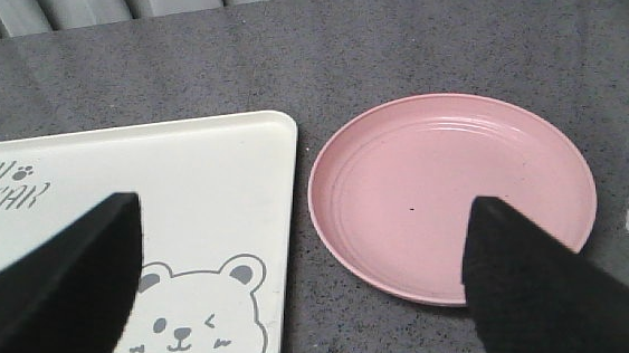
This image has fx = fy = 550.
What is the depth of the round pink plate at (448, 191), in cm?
41.3
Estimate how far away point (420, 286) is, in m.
0.360
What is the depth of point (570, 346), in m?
0.078
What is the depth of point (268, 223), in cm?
43.0
